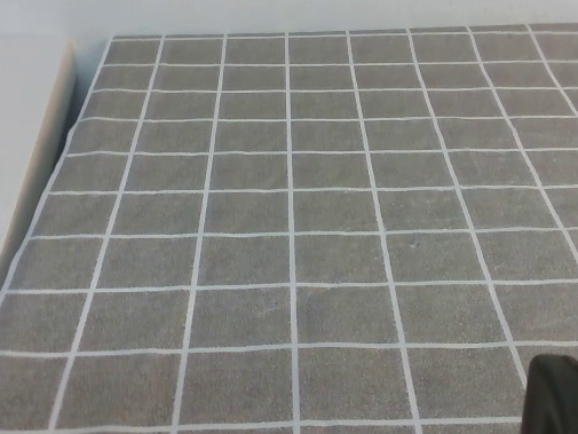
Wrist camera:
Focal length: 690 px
The z-distance from the camera to the point at (532,227) is 37 cm.
The point at (26,202) and the point at (343,416) differ in depth, and the closer of them is the point at (343,416).
The picture puts the point at (466,279) at a depth of 34 cm.
Ranking the point at (445,291) and the point at (464,100) by depth, the farther comes out as the point at (464,100).
From the viewpoint of this photo, the point at (364,341) is 31 cm away.
The actual distance between the point at (464,100) and the point at (466,279) is close to 18 cm.
From the point at (364,341) to the point at (445,291) it is 5 cm.
